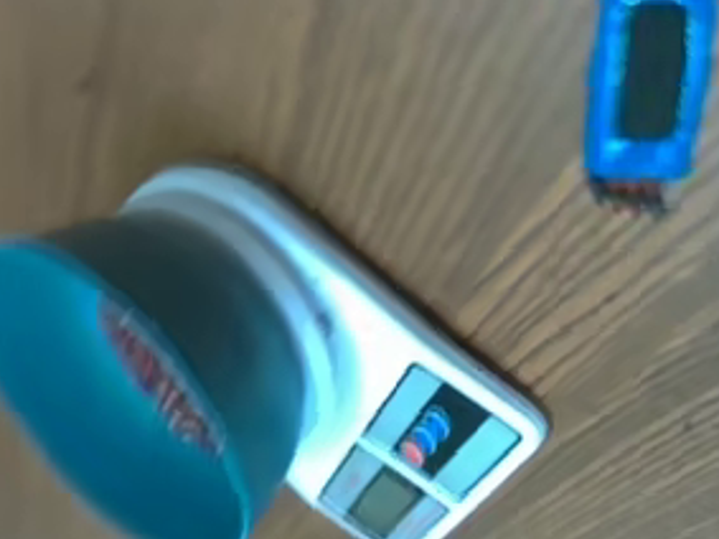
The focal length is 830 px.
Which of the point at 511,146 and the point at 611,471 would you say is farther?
the point at 611,471

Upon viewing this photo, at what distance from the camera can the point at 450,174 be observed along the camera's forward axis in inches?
12.30

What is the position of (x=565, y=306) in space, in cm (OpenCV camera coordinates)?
(7.8, 1.4, 31.0)

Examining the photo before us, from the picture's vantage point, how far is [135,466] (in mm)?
422

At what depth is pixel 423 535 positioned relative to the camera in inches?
16.12

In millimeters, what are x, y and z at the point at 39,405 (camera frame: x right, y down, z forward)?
(-159, 68, 414)

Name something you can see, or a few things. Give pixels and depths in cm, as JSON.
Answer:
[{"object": "blue handle", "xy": [651, 85], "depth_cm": 15.9}, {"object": "bowl", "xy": [133, 415], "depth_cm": 43.4}]

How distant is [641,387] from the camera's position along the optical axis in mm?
307

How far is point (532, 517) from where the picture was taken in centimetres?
37.9

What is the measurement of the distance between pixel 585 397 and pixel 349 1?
0.177 metres

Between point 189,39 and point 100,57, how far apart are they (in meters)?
0.067

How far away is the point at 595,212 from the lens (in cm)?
28.4

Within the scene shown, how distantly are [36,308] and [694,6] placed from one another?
337 mm

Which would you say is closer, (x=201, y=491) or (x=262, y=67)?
(x=262, y=67)

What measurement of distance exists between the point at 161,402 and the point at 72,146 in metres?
0.149

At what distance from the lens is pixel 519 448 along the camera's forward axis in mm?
340

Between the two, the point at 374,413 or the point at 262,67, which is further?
the point at 374,413

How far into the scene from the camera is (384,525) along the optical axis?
0.421 m
